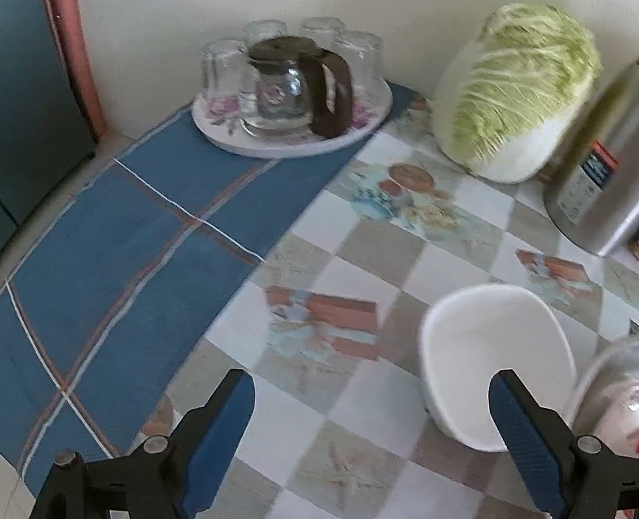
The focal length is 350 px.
Measured in 3D, the distance from the spot at pixel (597, 297) to the spot at pixel (86, 357) is 51 cm.
The real-world distance between the spot at pixel (492, 165) and the spot at pixel (376, 336) is approximately 22 cm.
The depth at the spot at pixel (91, 369) is 25 cm.
The distance between the lens and the spot at pixel (597, 297) is 28 cm.
From where the picture was taken, the spot at pixel (492, 165) is about 33 cm away.
In this image, the depth of the spot at pixel (86, 357) is roughly 26 cm.
